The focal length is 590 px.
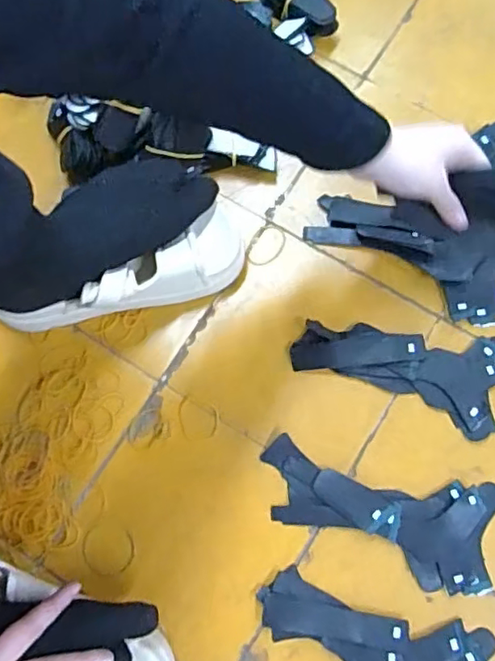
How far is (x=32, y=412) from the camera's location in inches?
22.66

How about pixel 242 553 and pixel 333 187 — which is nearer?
pixel 242 553

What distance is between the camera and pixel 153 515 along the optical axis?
548 mm

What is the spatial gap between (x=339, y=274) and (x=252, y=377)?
137 mm

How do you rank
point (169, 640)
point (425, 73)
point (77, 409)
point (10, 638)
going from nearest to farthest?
1. point (10, 638)
2. point (169, 640)
3. point (77, 409)
4. point (425, 73)

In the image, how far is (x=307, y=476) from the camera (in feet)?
1.78

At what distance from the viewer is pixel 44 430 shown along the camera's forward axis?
570 millimetres

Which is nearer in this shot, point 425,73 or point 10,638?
point 10,638

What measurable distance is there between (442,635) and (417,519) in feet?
0.32

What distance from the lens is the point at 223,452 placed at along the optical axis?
56.1 centimetres

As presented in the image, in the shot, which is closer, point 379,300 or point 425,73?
point 379,300

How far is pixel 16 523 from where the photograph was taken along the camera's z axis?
551 mm

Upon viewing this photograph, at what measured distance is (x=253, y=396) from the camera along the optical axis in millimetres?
572

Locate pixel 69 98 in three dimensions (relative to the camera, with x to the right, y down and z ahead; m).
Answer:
(-0.174, -0.227, 0.593)

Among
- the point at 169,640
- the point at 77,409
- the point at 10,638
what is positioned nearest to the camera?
the point at 10,638

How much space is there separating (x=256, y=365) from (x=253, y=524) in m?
0.15

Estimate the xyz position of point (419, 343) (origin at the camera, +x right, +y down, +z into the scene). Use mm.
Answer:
(166, 12, 563)

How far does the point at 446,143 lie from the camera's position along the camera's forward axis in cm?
45.7

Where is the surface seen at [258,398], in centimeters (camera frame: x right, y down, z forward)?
(1.1, 6.6, 57.1)

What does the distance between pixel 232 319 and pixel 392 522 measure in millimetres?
245

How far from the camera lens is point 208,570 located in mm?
525

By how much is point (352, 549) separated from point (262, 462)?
0.11m

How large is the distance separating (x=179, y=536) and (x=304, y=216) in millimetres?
336
